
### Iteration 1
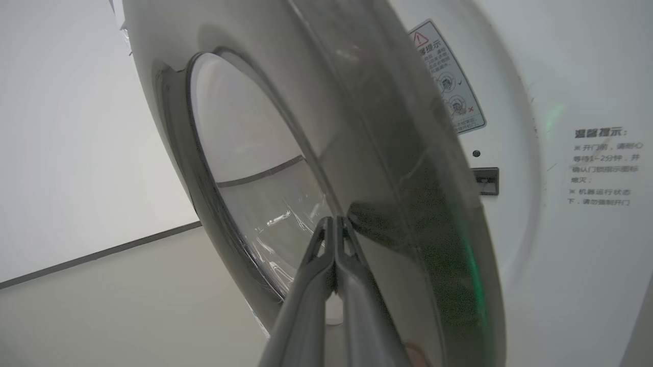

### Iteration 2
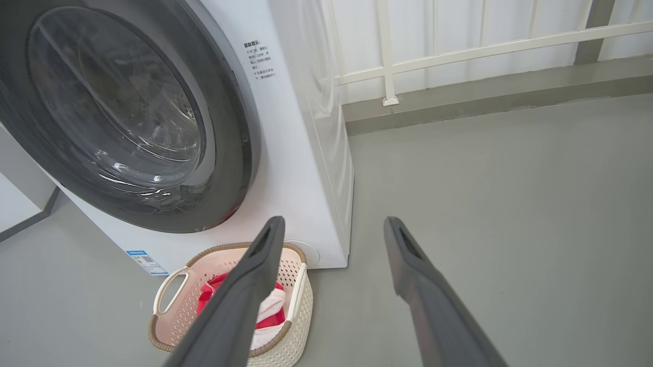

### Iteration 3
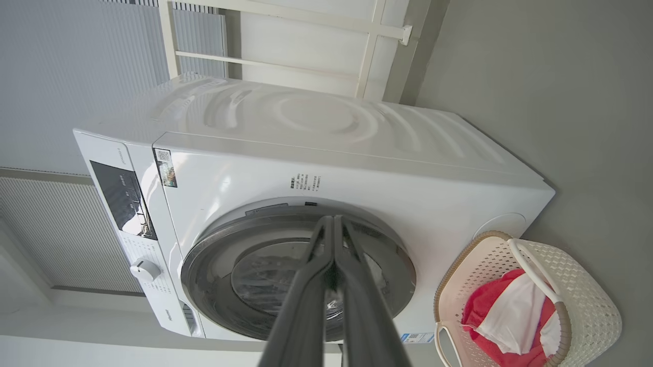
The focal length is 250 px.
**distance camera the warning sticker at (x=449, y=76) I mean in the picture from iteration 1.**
Looks like 6.6 inches.

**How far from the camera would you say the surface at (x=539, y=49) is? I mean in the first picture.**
It's 5.0 inches away.

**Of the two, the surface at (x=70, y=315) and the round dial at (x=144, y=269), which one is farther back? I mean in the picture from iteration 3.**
The farther one is the surface at (x=70, y=315).

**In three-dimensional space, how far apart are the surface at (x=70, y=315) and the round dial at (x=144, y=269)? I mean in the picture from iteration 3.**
My estimate is 76.8 inches.

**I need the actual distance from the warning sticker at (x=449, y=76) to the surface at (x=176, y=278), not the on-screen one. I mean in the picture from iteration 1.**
Somewhere around 48.1 inches.

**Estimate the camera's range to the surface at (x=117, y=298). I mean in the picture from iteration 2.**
28.2 inches.

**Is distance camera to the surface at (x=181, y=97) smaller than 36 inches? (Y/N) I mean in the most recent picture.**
Y

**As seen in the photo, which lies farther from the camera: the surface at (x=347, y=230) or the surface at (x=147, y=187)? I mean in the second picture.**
The surface at (x=347, y=230) is more distant.

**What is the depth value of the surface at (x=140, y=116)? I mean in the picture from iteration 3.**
Roughly 17.1 inches.

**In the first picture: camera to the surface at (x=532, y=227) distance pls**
Close to 6.7 inches.

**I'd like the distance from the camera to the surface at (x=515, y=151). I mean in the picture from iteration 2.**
About 31.1 inches.

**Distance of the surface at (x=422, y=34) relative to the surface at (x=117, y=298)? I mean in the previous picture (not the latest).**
58.3 inches

